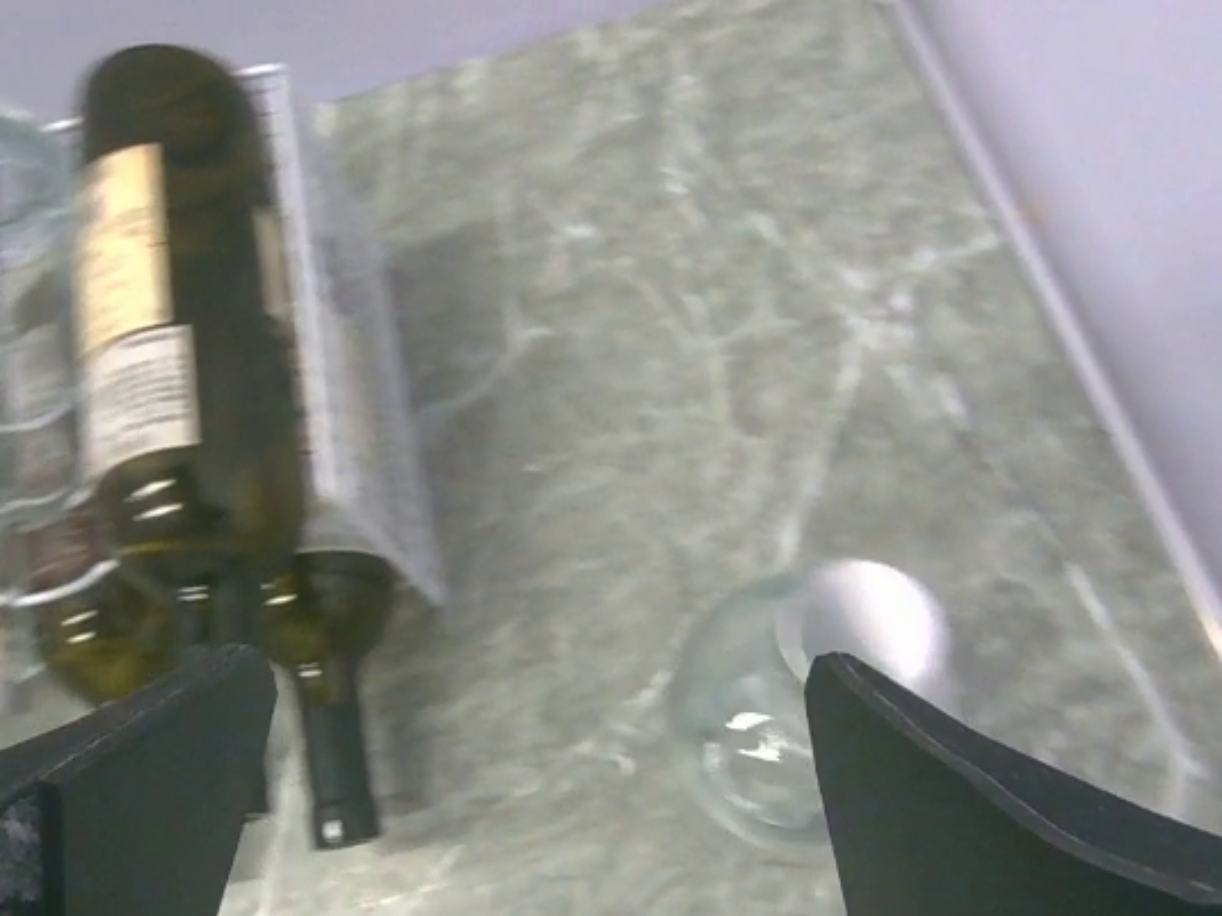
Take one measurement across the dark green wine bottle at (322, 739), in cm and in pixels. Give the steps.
Real span: about 11.9 cm
Opposite edges: (316, 843), (333, 551)
Span in pixels = sqrt((333 - 316)^2 + (843 - 551)^2) = 292 px
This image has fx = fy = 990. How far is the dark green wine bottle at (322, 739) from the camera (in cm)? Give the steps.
Depth = focal length * real span / span in pixels = 990 * 11.9 / 292 = 40.3 cm
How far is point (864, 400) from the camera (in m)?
0.490
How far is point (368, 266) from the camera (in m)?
0.514
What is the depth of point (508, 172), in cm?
56.1
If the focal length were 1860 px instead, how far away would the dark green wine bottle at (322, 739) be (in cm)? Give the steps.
Depth = focal length * real span / span in pixels = 1860 * 11.9 / 292 = 75.8 cm
